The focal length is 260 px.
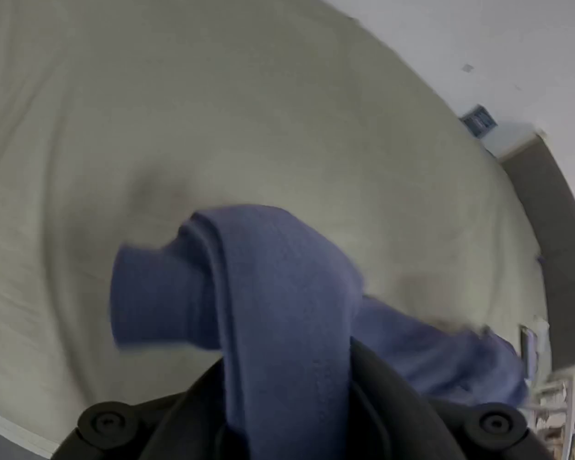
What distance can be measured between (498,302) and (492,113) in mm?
1076

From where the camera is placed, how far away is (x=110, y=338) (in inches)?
5.75

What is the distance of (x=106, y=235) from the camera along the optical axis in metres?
0.170

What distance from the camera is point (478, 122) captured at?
41.87 inches

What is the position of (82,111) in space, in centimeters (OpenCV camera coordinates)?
(-20.2, -10.7, 18.5)

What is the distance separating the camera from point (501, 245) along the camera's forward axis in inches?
25.99

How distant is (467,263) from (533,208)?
0.806 metres

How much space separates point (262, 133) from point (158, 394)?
28.3 centimetres

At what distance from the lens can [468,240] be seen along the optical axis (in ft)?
1.681

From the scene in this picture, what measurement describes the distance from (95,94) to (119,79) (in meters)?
0.036

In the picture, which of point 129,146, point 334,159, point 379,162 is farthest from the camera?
point 379,162

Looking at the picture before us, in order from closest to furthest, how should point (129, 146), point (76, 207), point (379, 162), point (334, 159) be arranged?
point (76, 207)
point (129, 146)
point (334, 159)
point (379, 162)

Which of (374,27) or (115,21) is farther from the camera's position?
(374,27)

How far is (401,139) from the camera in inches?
20.51

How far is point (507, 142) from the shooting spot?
107.0cm

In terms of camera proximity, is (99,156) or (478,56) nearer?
(99,156)

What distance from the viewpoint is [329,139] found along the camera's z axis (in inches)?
14.40

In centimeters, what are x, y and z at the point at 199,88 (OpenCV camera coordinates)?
(-10.9, -16.8, 27.3)

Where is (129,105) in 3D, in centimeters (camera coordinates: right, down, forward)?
(-16.4, -12.3, 21.6)

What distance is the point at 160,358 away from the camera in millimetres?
161

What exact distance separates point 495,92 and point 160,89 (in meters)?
1.439

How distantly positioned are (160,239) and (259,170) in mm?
129

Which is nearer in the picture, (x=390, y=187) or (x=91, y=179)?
(x=91, y=179)
